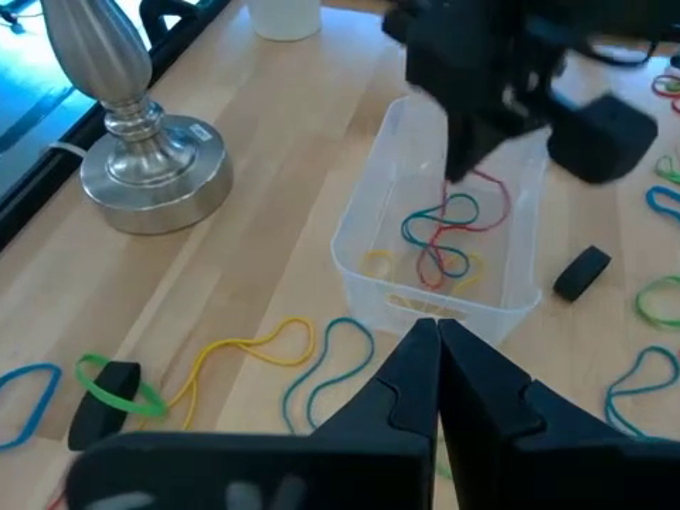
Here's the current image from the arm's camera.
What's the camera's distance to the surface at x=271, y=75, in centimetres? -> around 56.5 cm
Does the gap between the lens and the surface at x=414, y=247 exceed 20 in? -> no
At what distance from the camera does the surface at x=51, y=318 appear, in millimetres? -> around 375 mm
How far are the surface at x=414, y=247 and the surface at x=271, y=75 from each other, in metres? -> around 0.307 m
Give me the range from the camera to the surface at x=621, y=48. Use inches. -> around 22.9 in
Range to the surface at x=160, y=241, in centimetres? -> around 41.7 cm
